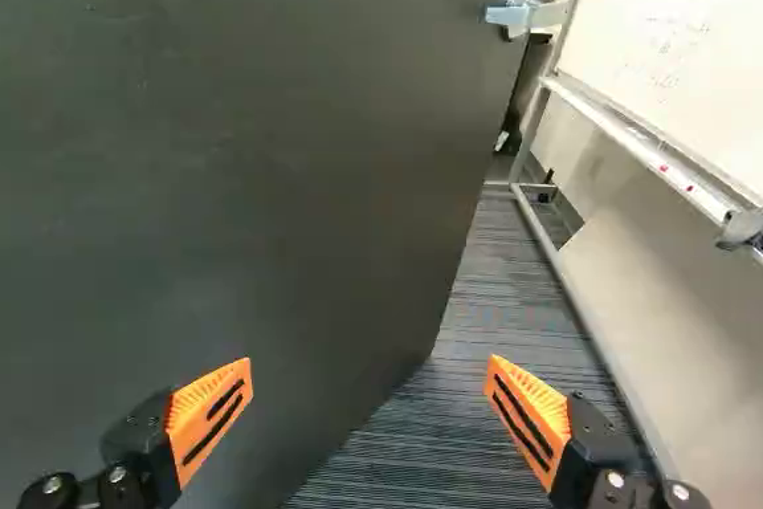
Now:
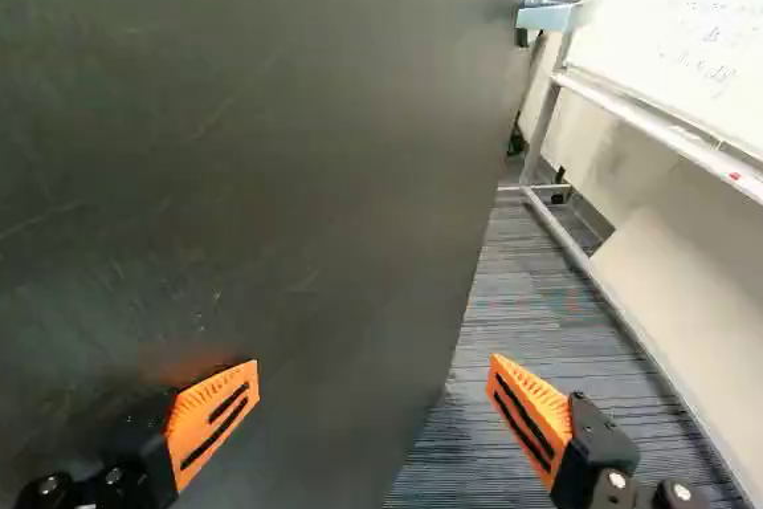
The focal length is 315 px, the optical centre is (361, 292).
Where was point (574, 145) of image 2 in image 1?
[562, 149]
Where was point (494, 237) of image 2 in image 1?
[478, 226]
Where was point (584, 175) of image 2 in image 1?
[568, 177]
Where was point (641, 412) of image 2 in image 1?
[578, 380]
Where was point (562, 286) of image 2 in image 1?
[530, 273]
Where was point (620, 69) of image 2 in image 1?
[595, 76]
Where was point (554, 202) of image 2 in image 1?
[540, 200]
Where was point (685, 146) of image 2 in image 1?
[635, 146]
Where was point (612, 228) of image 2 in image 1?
[582, 224]
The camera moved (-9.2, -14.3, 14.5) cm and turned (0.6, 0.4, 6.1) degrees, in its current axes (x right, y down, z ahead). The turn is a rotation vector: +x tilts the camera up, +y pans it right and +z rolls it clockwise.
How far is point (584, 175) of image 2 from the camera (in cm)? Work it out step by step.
In image 1: (568, 177)
Lens distortion: small
Without the rotation = (568, 177) rotated by (-0.6, -0.4, -6.1) degrees = (551, 160)
Parallax in x = 551 − 584 = -33 px
Pixels from centre = 551 − 361 = 190 px
Depth = (focal length × move right − pixels from centre × move ahead) ÷ parallax = (315 × (-9.2) − 190 × 14.5) ÷ (-33) = (-2898 − 2755) ÷ (-33) = -5653 ÷ (-33) = 171.3 cm
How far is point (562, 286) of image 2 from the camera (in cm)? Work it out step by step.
In image 1: (530, 273)
Lens distortion: small
Without the rotation = (530, 273) rotated by (-0.6, -0.4, -6.1) degrees = (524, 259)
Parallax in x = 524 − 562 = -38 px
Pixels from centre = 524 − 361 = 163 px
Depth = (focal length × move right − pixels from centre × move ahead) ÷ parallax = (315 × (-9.2) − 163 × 14.5) ÷ (-38) = (-2898 − 2363.5) ÷ (-38) = -5261.5 ÷ (-38) = 138.5 cm
